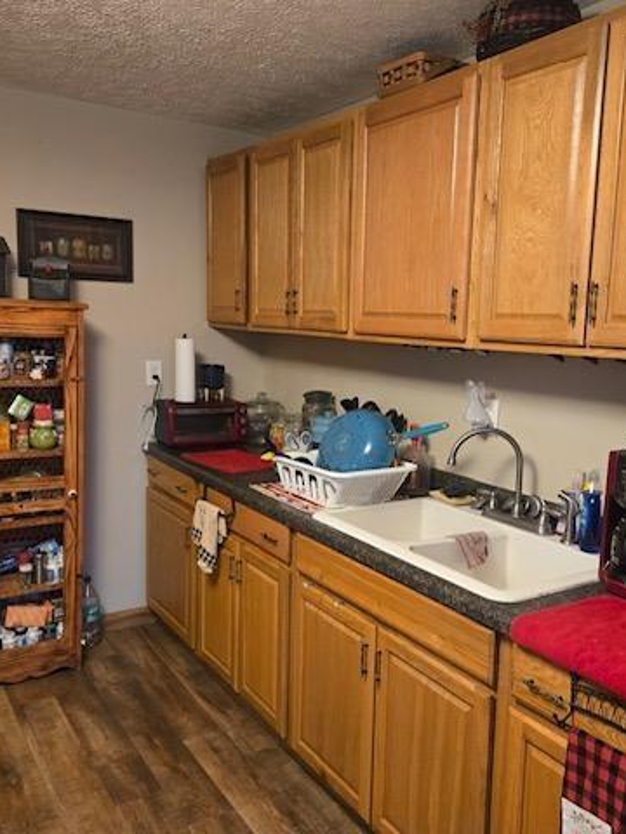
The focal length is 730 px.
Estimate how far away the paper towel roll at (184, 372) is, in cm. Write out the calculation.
Edge pixels: (185, 333), (184, 403)
Actual size ~ 32.2 cm
Apparent size = sqrt((185 - 184)**2 + (403 - 333)**2) = 70 px
Distance from the camera = focal length * actual size / apparent size = 730 * 32.2 / 70 = 335.8 cm
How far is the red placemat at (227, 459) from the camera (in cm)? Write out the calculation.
Edge pixels: (187, 461), (270, 461)
Actual size ~ 35.3 cm
Apparent size = 270 - 187 = 83 px
Distance from the camera = focal length * actual size / apparent size = 730 * 35.3 / 83 = 310.5 cm
